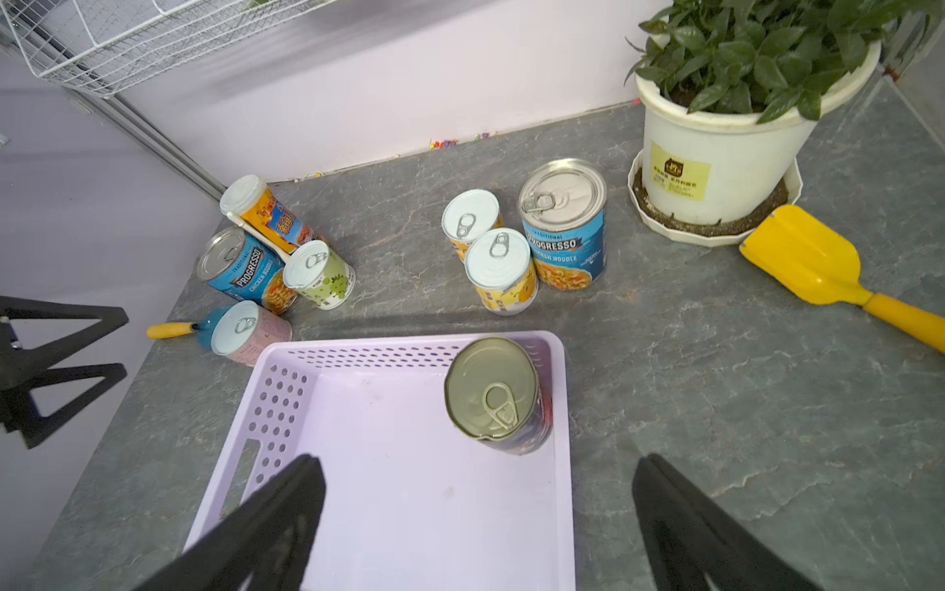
the green-labelled can near [320, 275] aperture needed: 95 mm
the pink-labelled can near [251, 332] depth from viewpoint: 429 mm
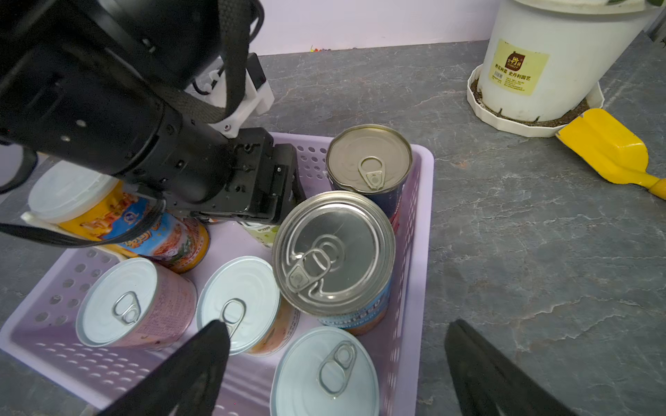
the tall silver-topped can near [333, 251] aperture needed: 84 mm
the tall silver-topped can near [333, 251] depth from viewpoint: 161 mm
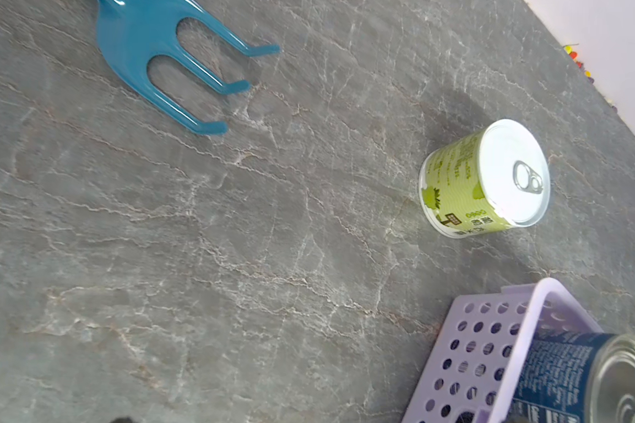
the green-labelled can depth from viewpoint: 257 mm
